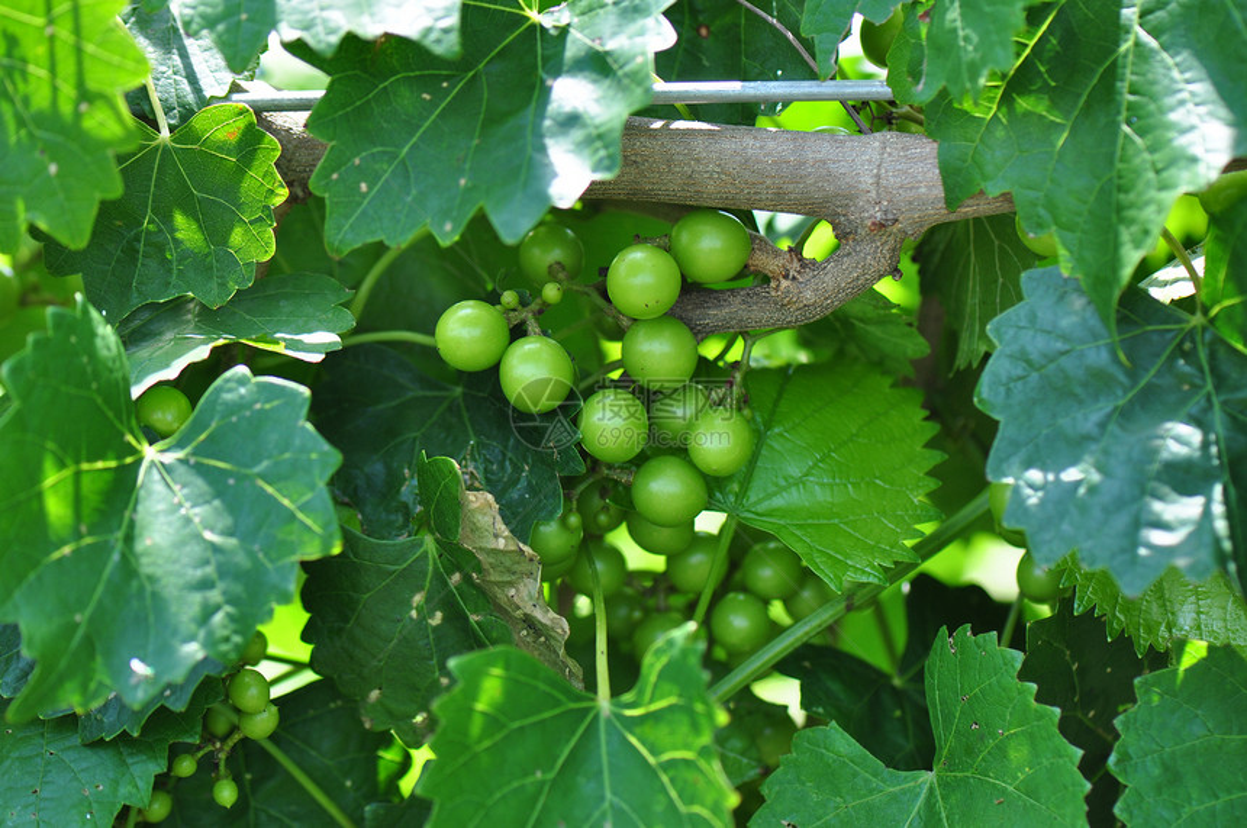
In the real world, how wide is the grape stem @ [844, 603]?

5 mm

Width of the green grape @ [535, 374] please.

19 mm

